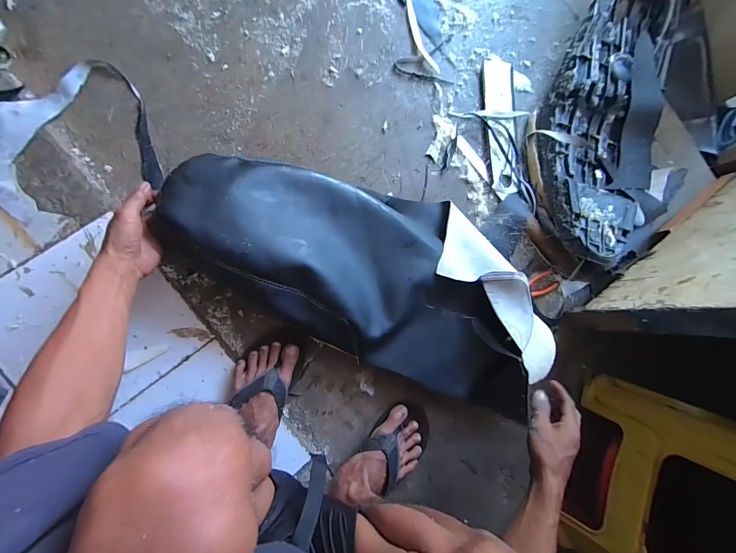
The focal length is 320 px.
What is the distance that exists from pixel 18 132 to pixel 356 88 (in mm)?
620

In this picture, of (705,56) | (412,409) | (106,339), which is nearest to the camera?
(106,339)

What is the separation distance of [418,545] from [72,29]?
98.5 centimetres

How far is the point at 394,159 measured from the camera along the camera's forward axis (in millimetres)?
689

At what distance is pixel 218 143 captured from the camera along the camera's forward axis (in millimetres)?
631

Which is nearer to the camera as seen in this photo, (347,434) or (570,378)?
(347,434)

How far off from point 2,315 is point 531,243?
3.306 feet

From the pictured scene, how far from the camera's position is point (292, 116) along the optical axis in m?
0.660

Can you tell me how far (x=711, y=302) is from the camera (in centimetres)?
48.1

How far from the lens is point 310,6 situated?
2.218 ft

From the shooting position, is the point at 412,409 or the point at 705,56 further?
the point at 705,56

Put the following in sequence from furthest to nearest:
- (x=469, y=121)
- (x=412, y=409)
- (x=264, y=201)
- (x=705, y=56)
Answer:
1. (x=705, y=56)
2. (x=469, y=121)
3. (x=412, y=409)
4. (x=264, y=201)

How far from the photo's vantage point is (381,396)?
0.659 meters

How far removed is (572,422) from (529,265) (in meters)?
0.341

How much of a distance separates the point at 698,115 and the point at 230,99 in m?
1.183

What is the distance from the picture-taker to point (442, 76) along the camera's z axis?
2.355 feet

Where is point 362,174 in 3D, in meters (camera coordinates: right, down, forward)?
(-0.012, -0.212, 0.676)

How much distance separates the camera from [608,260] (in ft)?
2.157

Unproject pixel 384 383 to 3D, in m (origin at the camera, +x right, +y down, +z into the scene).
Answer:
(0.034, 0.220, 0.661)

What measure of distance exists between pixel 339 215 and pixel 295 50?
14.99 inches

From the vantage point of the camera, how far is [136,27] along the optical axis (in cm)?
61.9

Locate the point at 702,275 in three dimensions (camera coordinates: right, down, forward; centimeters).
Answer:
(55.8, -0.3, 54.3)
